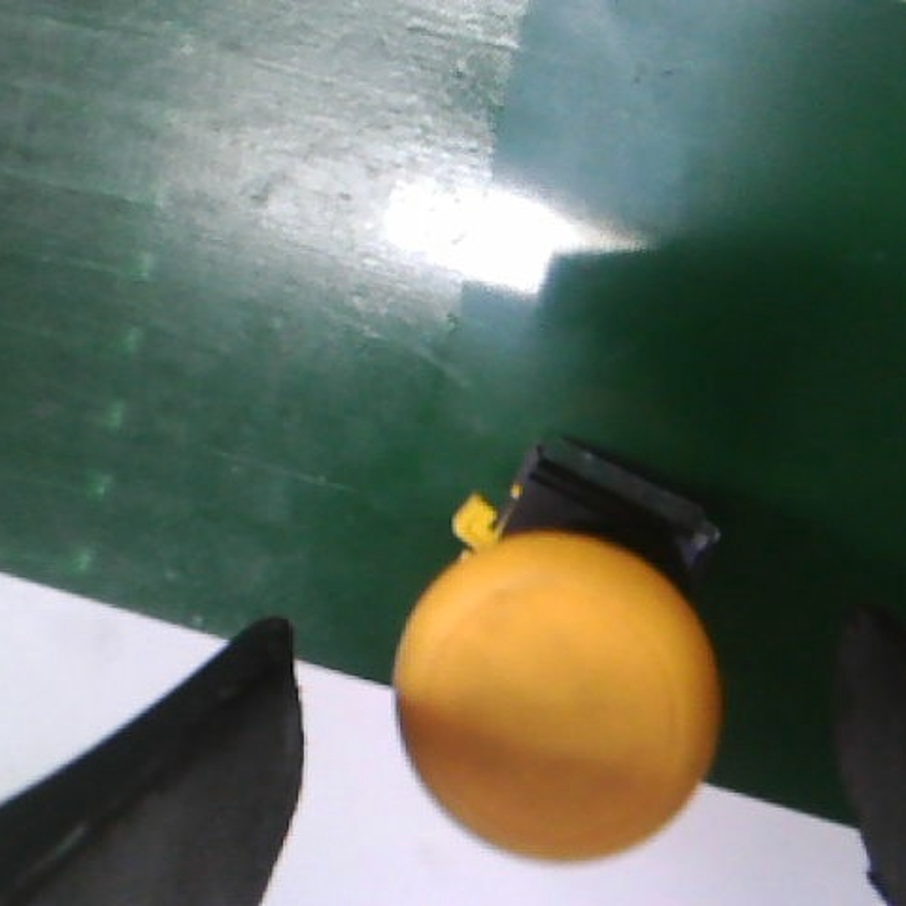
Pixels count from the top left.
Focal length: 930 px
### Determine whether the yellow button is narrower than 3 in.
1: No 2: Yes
2

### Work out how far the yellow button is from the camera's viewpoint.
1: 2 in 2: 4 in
2

